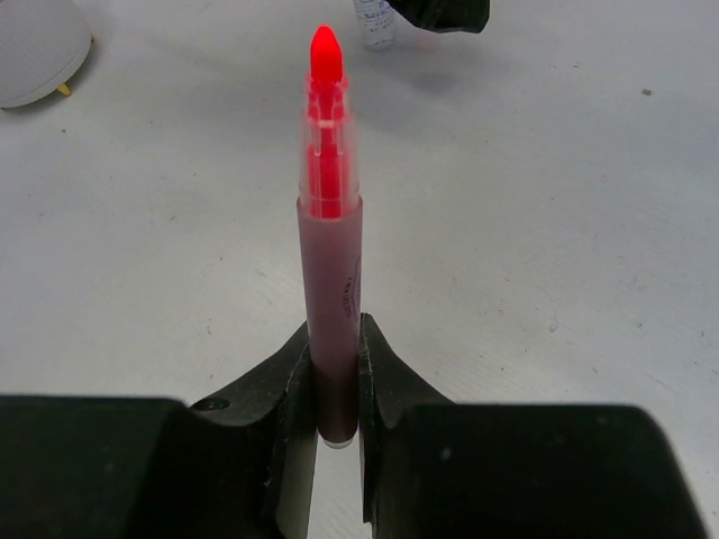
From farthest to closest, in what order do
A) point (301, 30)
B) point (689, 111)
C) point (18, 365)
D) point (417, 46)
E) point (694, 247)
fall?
point (301, 30) > point (417, 46) > point (18, 365) > point (689, 111) > point (694, 247)

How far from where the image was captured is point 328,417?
108 mm

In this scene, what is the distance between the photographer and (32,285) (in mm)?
365

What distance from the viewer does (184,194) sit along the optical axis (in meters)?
0.37

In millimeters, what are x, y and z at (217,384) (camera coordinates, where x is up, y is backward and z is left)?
(-72, -291, 94)

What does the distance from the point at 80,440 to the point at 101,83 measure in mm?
556

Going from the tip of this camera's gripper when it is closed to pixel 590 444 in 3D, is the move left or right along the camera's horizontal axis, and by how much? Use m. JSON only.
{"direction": "right", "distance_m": 0.024}

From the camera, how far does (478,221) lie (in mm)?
301

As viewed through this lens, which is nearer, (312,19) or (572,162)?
(572,162)

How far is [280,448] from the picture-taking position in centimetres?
6.3

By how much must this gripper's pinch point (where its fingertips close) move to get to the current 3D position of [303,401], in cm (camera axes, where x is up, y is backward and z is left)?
(-0.9, 5.9, 0.5)

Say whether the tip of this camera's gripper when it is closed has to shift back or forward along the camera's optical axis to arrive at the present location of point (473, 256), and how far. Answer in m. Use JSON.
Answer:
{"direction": "forward", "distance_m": 0.141}

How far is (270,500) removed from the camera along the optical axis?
64 millimetres

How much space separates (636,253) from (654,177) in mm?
59

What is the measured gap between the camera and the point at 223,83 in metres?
0.42

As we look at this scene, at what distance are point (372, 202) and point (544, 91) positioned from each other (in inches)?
6.29

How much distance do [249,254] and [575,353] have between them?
229mm

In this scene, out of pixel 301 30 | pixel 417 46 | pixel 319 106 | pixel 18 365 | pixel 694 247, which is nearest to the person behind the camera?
pixel 319 106

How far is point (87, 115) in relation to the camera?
17.79 inches

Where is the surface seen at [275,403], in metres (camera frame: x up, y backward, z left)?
(-0.022, -0.076, 0.015)

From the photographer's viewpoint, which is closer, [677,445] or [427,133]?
[677,445]

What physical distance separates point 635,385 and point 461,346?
0.10 meters

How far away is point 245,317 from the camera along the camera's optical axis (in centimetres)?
30.8

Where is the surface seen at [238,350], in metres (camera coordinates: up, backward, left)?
(-0.051, -0.298, 0.082)

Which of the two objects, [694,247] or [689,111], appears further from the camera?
[689,111]

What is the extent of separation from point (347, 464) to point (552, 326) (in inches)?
5.70

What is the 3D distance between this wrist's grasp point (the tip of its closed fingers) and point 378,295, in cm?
14.5
